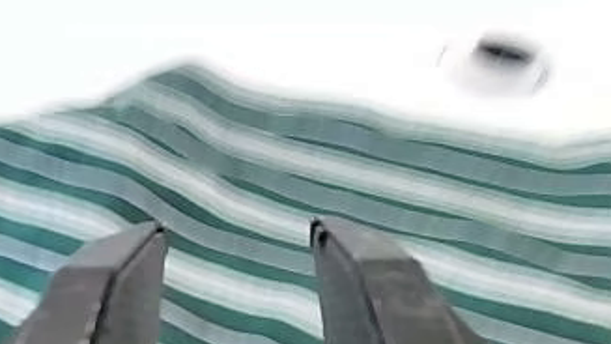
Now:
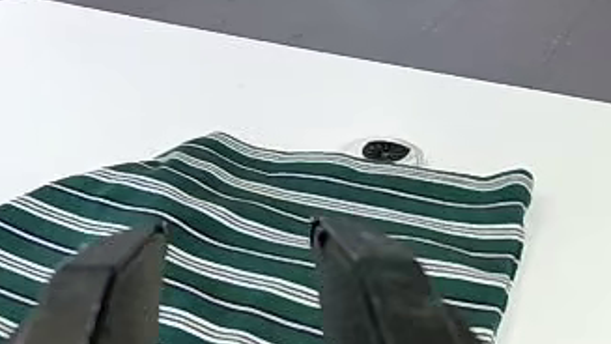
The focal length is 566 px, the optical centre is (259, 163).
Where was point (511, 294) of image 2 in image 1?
out of view
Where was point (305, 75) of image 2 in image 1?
out of view
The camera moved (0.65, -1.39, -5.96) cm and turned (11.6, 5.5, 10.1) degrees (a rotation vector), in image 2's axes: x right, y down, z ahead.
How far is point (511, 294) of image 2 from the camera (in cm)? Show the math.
Same point in image 1: out of view, so can't triangulate
Estimated depth ≈ 29.0 cm
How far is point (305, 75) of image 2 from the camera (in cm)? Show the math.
Same point in image 1: out of view, so can't triangulate
Estimated depth ≈ 52.3 cm
